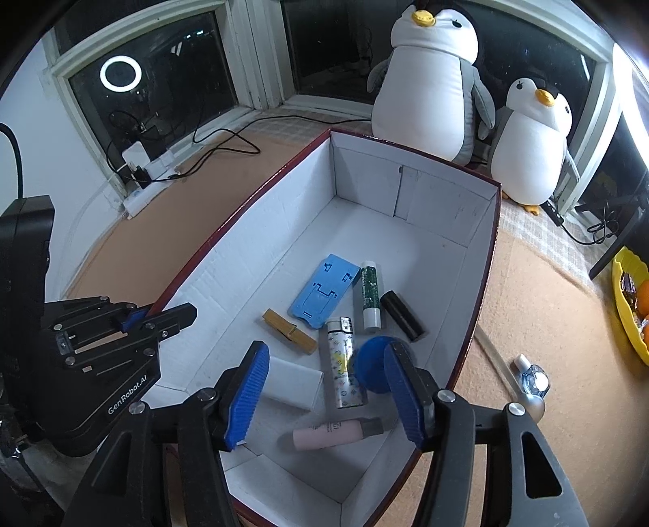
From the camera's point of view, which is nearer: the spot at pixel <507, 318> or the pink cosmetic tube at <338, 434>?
pink cosmetic tube at <338, 434>

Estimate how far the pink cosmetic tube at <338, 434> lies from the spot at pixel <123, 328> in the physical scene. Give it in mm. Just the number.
176

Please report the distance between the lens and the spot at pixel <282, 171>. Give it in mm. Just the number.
205

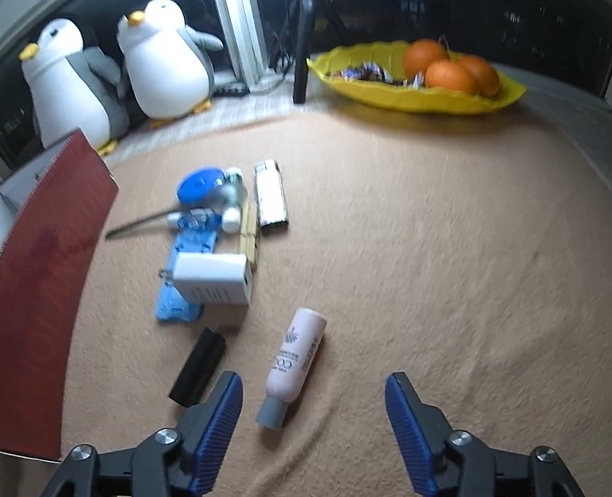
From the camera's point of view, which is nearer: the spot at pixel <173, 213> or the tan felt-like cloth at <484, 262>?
tan felt-like cloth at <484, 262>

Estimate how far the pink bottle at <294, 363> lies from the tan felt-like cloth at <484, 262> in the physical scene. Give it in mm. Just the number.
160

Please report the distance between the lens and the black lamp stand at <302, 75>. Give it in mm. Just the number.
362

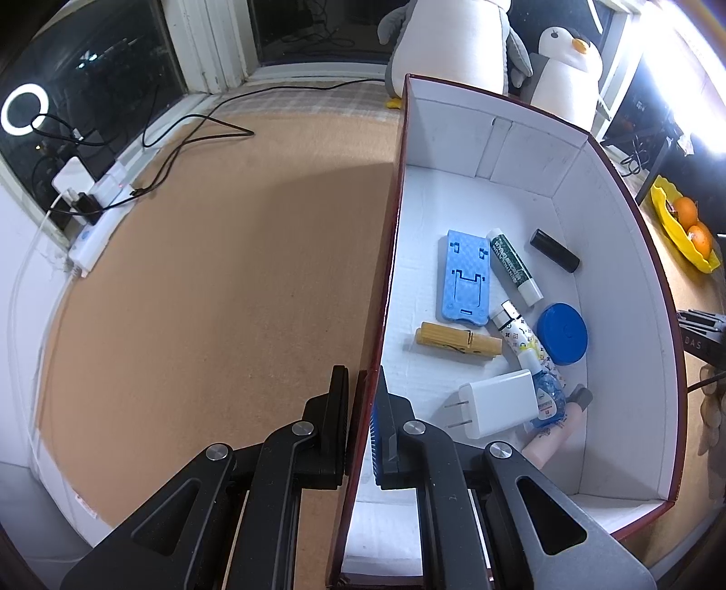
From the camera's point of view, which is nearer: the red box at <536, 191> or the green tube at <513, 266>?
green tube

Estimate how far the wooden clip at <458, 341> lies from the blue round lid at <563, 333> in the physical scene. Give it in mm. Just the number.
92

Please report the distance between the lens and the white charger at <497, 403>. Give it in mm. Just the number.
144

